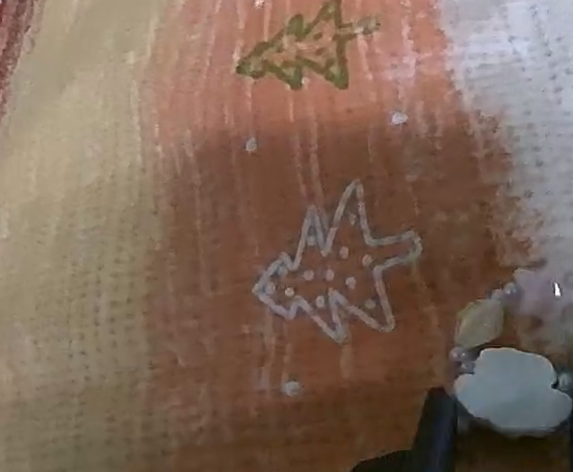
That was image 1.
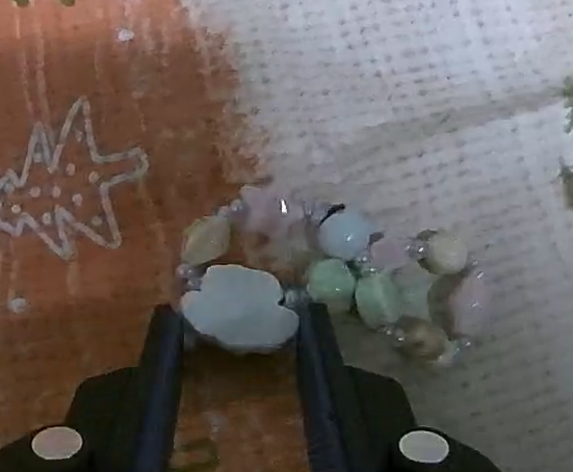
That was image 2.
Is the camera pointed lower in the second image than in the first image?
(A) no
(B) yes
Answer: B
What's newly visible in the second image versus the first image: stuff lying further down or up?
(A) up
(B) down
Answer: B
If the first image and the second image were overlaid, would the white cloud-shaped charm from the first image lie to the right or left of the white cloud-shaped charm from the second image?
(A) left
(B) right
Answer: B
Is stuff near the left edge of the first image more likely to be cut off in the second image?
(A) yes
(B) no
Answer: A
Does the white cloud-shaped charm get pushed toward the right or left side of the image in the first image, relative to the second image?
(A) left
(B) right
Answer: B
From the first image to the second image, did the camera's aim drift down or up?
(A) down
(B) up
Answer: A
